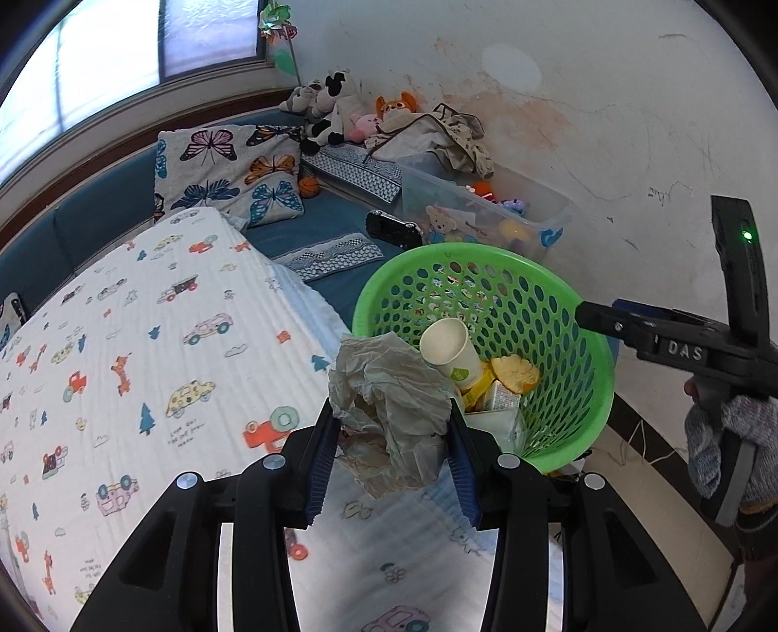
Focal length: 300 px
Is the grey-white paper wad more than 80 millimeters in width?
nope

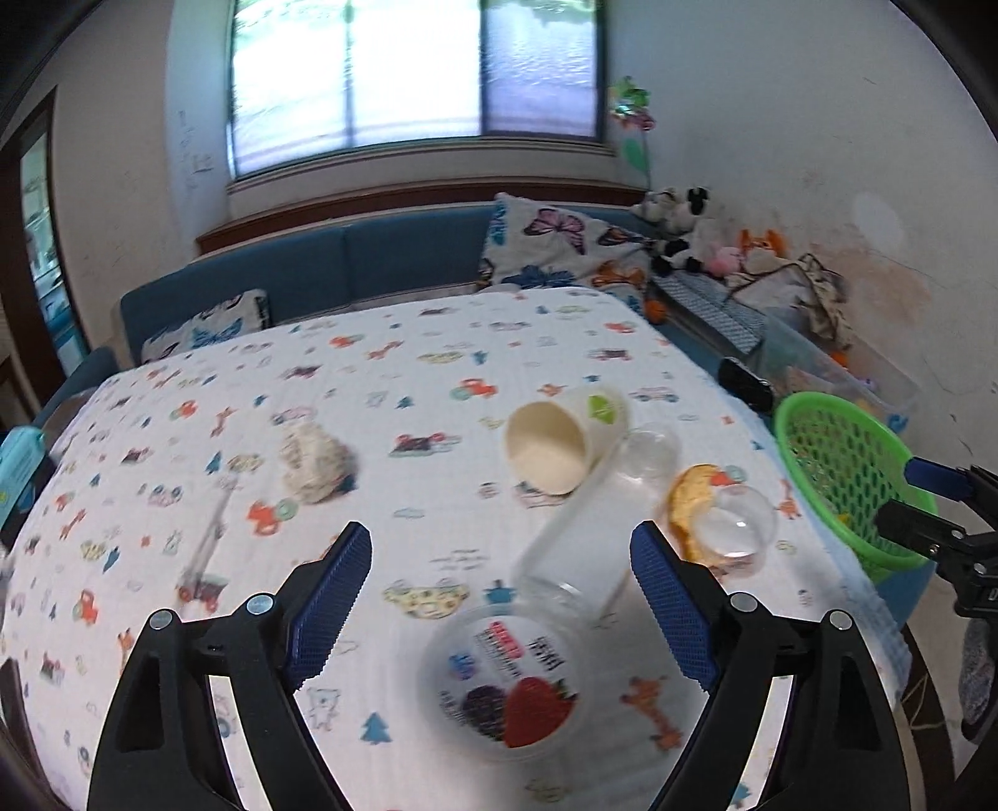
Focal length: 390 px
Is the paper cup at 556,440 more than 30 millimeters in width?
yep

